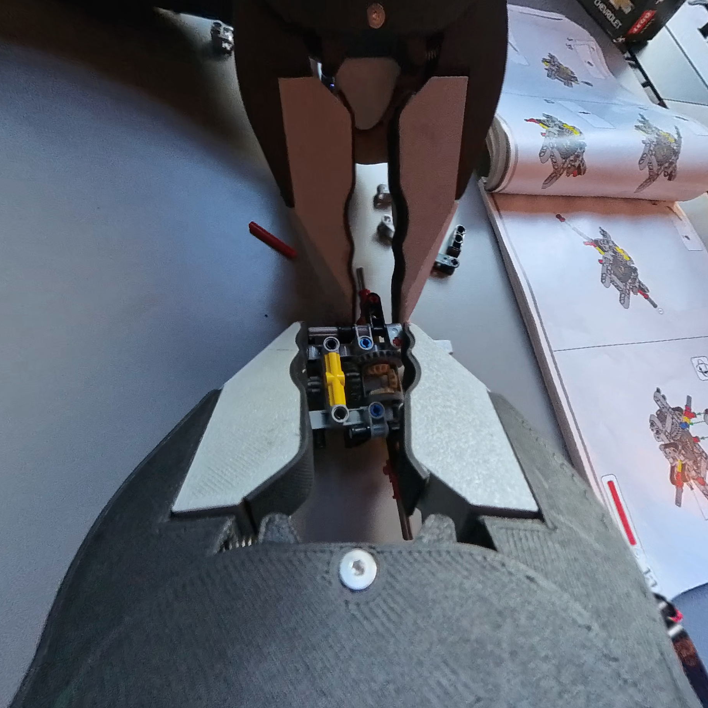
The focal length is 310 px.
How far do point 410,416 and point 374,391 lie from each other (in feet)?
0.200

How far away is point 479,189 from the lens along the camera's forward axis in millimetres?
233

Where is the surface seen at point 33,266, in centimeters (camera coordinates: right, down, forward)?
(-15.6, -4.2, 15.3)

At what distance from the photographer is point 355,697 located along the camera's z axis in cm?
3.8

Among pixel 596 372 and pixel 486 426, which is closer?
pixel 486 426

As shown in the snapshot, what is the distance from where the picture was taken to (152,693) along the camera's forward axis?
3.8cm

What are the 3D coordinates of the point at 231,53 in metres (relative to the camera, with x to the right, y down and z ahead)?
(-0.089, -0.218, 0.228)

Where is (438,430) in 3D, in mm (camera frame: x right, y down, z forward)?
(22, 20, 80)

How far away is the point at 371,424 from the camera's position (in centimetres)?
13.3

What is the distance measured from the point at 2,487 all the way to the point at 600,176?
37.5cm

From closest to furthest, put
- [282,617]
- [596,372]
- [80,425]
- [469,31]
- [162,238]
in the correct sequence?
[282,617] < [469,31] < [80,425] < [162,238] < [596,372]

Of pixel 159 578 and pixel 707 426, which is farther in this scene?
pixel 707 426

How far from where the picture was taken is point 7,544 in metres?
0.118

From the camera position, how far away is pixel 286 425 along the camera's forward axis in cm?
8.2

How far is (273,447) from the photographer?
75 mm

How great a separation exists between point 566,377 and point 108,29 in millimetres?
377

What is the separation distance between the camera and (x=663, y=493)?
174 mm

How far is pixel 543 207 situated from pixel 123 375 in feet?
0.956

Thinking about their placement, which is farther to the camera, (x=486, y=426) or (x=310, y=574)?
(x=486, y=426)

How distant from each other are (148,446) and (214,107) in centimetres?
21.6

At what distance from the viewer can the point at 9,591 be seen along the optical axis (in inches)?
4.48

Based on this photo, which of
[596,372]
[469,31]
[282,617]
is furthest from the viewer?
[596,372]

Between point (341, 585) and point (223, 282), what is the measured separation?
6.24 inches
